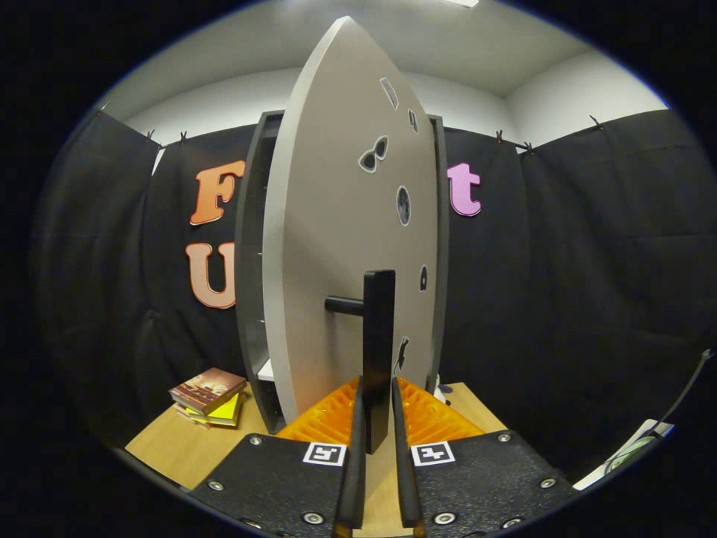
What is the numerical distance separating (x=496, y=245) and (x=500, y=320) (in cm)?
38.0

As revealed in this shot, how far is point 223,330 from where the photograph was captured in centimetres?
88.7

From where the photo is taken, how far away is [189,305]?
87.5 centimetres

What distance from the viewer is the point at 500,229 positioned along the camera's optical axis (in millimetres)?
917

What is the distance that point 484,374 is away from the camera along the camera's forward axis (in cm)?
93.4

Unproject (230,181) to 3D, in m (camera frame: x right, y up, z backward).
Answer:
(-0.528, 0.410, -0.840)

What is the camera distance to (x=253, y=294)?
44.6cm

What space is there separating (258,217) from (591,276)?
3.692 ft

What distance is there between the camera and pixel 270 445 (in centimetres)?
6.5

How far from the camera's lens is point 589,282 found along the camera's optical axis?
2.080ft

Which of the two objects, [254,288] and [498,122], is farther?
[498,122]

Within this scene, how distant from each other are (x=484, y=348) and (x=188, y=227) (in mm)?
1430

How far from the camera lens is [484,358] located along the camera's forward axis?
3.061 ft

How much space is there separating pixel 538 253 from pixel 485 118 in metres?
0.991

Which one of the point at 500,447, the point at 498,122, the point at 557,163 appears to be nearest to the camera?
the point at 500,447

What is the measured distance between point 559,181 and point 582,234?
0.989ft

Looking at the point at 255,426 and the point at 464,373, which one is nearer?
the point at 255,426

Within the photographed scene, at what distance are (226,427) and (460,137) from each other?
156.6cm

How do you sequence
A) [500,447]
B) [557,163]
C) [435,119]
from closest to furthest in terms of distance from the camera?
[500,447] → [435,119] → [557,163]

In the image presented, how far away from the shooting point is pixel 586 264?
25.72 inches

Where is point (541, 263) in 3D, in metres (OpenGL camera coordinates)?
(0.838, 0.040, -0.904)

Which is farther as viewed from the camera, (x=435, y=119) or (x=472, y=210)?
(x=472, y=210)

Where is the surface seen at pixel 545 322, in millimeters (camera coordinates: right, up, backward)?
(839, -271, -844)
